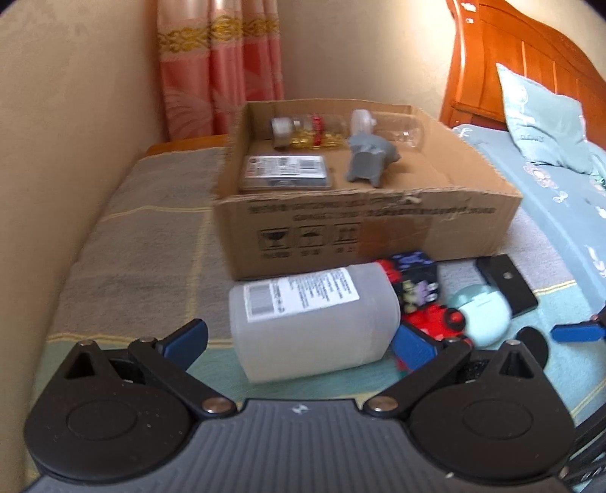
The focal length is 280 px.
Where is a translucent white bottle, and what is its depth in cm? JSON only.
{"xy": [337, 319], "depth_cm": 13.1}
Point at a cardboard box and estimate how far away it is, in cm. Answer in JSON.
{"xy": [442, 201], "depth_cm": 17.7}
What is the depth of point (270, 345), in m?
0.130
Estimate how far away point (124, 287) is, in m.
0.203
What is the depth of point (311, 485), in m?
0.036
